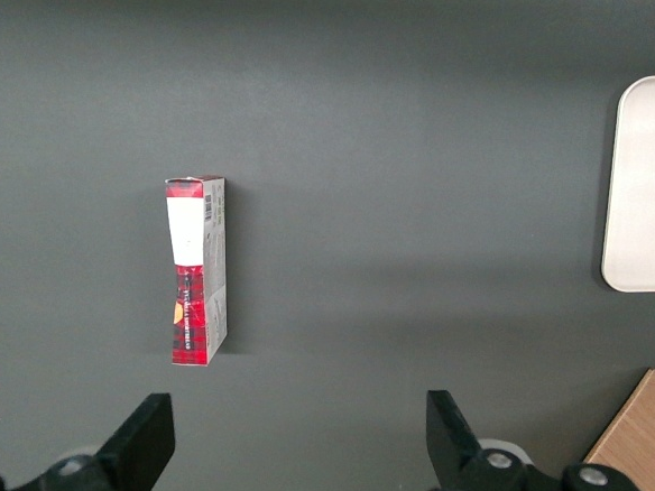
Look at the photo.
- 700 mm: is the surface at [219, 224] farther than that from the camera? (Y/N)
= N
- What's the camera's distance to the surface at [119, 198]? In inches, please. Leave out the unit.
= 21.3
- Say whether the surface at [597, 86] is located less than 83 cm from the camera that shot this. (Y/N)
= Y
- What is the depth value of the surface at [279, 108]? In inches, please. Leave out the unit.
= 20.7
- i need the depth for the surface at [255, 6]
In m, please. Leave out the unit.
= 0.506
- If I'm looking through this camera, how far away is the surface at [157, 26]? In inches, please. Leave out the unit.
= 20.1
